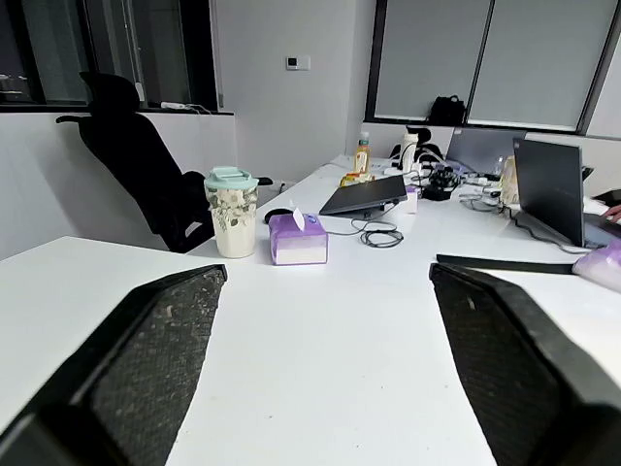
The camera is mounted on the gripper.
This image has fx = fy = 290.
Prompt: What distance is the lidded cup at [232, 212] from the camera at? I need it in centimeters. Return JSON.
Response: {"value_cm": 49.4}

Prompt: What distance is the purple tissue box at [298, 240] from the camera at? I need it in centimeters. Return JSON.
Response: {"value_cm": 51.4}

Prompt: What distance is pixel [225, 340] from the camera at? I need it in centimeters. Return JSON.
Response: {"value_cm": 34.8}

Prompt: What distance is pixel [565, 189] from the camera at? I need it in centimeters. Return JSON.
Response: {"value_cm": 69.0}

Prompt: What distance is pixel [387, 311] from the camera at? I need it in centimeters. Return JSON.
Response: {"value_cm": 41.9}

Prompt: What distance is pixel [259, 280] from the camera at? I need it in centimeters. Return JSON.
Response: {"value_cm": 47.5}

